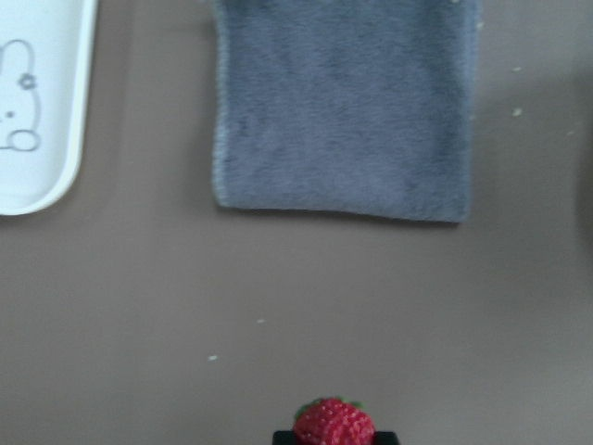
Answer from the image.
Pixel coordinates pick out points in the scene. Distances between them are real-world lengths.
Measure the spot at x=438, y=42 to the spot at x=230, y=253, straight line.
Answer: approximately 14.5 cm
Tell me the distance from the camera to the spot at x=550, y=280.
Answer: approximately 20.3 cm
Report the depth value at the spot at x=438, y=42.
Answer: approximately 20.5 cm
Depth reading at the spot at x=56, y=302?
Answer: approximately 22.8 cm
